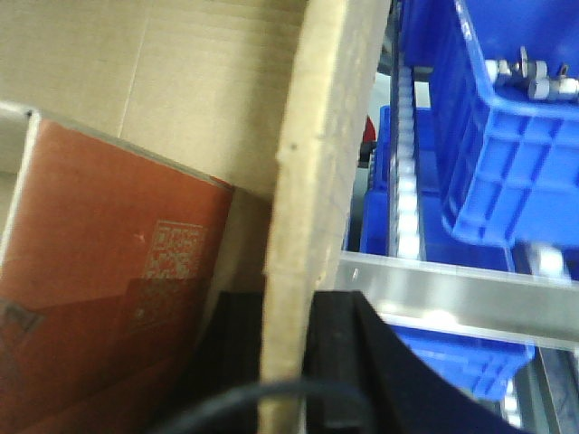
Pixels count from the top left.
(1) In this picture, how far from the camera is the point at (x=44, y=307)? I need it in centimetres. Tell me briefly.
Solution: Approximately 10.1 centimeters.
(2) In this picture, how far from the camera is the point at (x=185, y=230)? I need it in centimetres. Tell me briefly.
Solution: Approximately 17.8 centimeters.
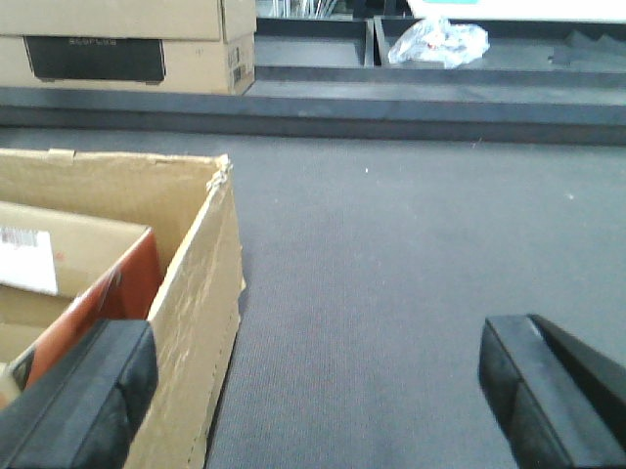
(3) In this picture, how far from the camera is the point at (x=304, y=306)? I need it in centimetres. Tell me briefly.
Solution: Approximately 55.4 centimeters.
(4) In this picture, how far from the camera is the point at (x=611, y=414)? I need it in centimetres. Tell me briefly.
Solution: Approximately 7.5 centimeters.
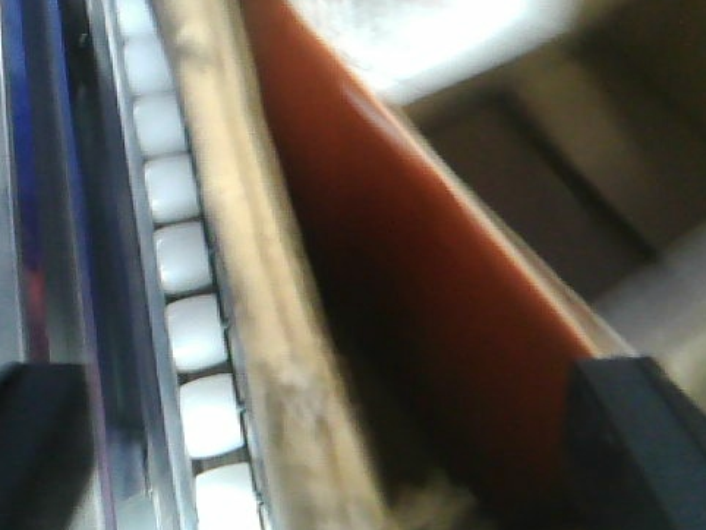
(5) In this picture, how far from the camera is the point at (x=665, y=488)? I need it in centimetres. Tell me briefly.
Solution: Approximately 8.3 centimeters.
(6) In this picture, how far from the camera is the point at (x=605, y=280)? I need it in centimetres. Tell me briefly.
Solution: Approximately 33.5 centimeters.
